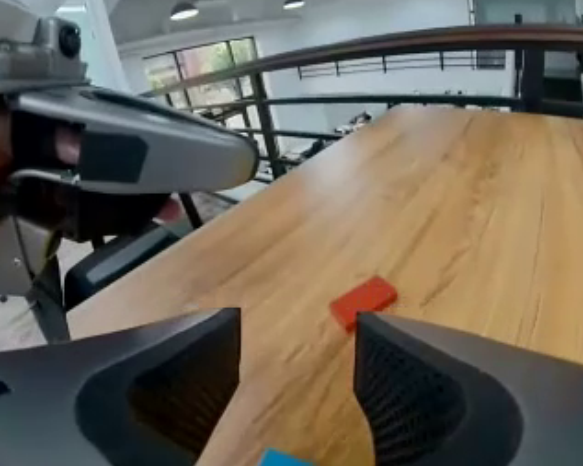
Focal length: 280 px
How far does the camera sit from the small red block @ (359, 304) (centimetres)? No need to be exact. 26 cm
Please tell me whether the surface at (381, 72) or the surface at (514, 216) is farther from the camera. the surface at (381, 72)
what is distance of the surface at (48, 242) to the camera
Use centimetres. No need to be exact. 12 cm
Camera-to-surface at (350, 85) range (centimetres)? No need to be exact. 684 cm
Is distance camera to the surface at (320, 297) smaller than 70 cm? yes
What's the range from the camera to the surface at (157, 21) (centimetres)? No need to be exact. 444 cm
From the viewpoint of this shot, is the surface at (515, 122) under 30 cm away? no
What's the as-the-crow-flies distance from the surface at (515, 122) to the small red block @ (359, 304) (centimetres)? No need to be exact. 67 cm
